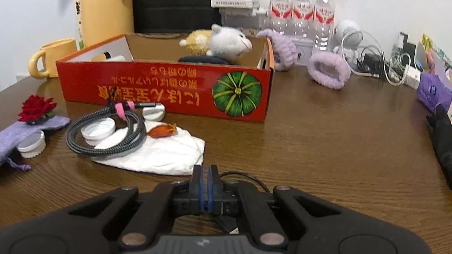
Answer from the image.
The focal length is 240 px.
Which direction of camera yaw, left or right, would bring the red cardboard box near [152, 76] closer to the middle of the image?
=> Left
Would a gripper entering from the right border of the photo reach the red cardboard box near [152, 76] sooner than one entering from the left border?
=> No
